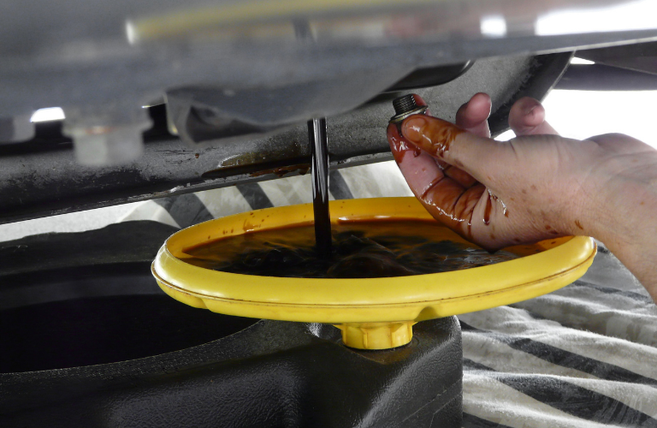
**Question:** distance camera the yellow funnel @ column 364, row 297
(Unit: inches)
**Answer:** Close to 21.1 inches.

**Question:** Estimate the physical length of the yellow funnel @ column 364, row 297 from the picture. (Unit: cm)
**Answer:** I'd say 26.5 centimeters.

